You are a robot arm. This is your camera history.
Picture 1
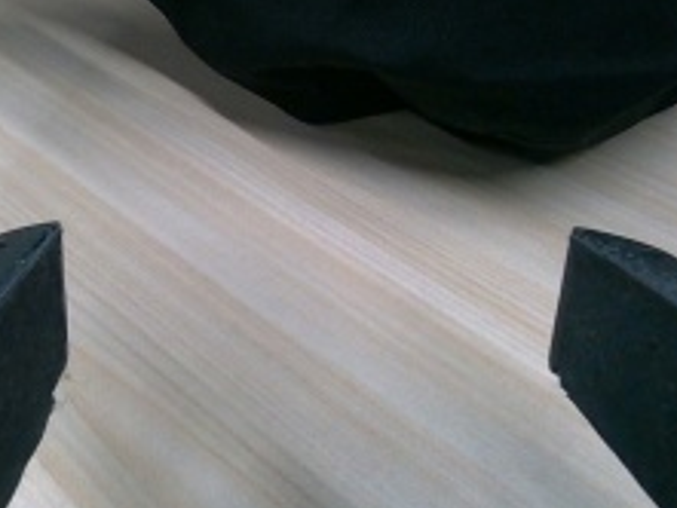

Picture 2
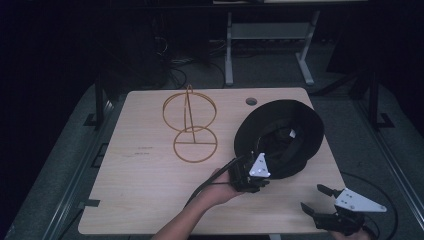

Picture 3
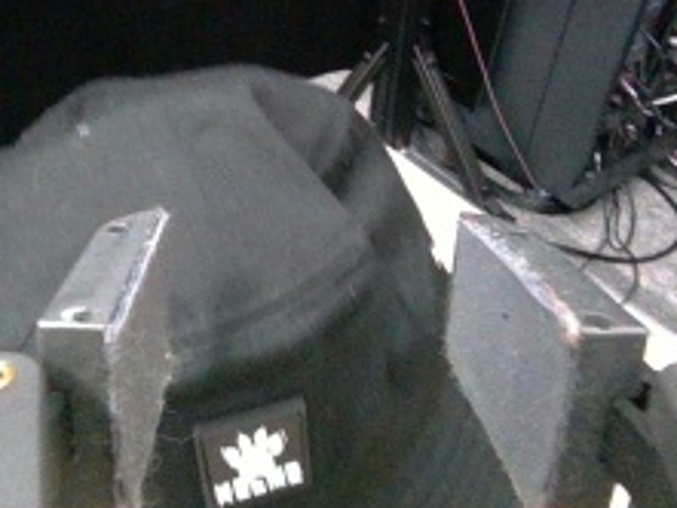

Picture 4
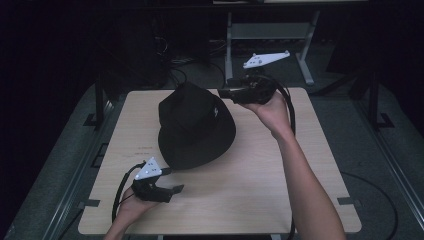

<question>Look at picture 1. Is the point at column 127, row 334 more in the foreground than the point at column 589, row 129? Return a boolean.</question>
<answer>True</answer>
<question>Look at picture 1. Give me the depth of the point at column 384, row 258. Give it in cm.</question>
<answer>17.8 cm.</answer>
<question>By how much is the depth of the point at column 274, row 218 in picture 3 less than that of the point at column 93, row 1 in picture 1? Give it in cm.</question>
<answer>6.3 cm.</answer>
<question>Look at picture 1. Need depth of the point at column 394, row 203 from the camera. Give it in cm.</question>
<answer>19.2 cm.</answer>
